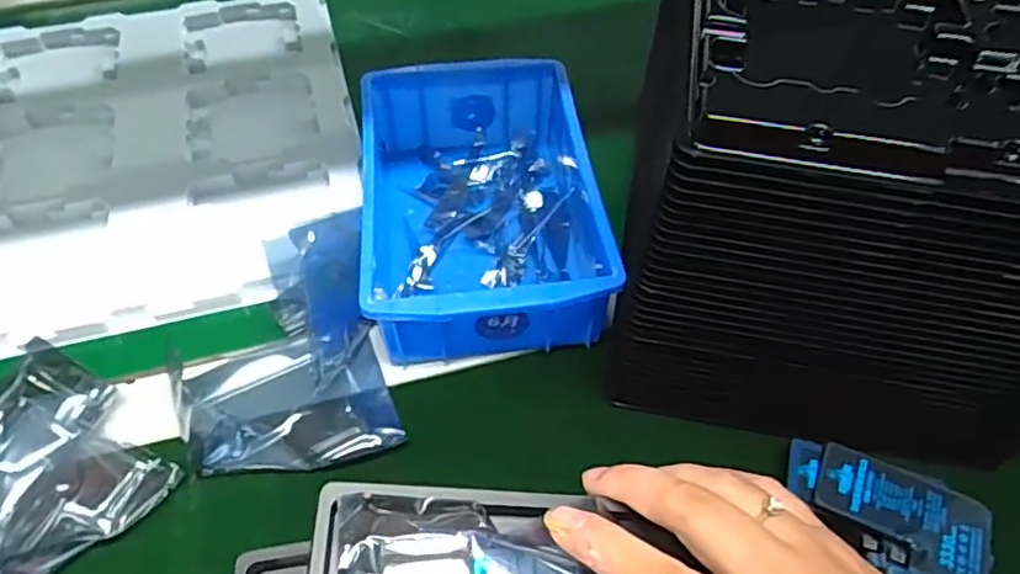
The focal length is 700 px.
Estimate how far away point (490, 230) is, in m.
0.389
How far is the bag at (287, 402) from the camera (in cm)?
37.3
